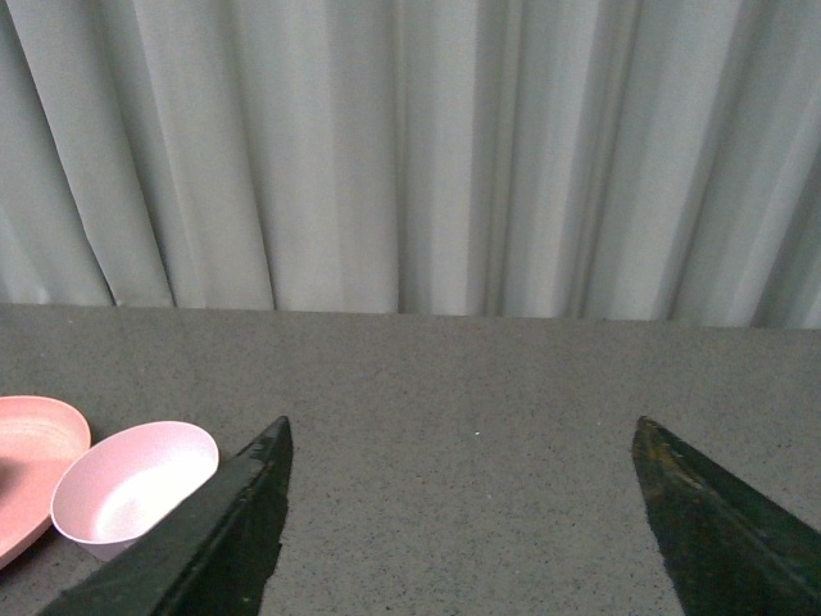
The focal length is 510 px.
Q: Relative to my fingertips, how far to the side is the bowl near <137, 474>?
A: Left: 0.247 m.
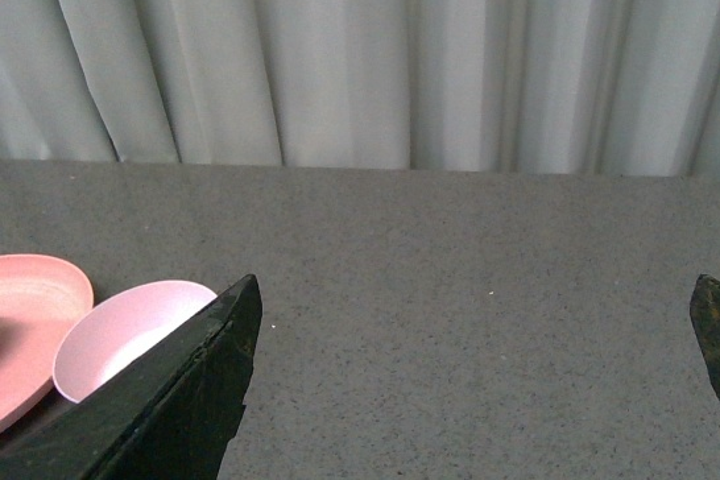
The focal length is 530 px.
Q: Relative to my fingertips, how far to the side is the plate near <133, 321>?
A: Left: 0.252 m.
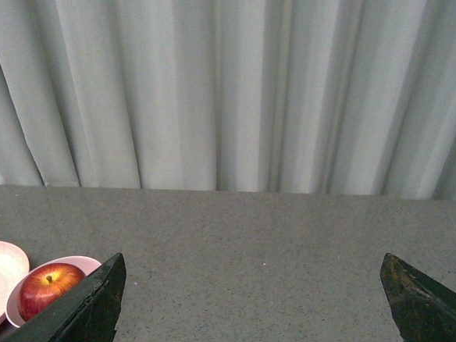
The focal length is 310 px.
Q: Relative to my fingertips, how far to the side is the apple?
A: Left: 0.220 m.
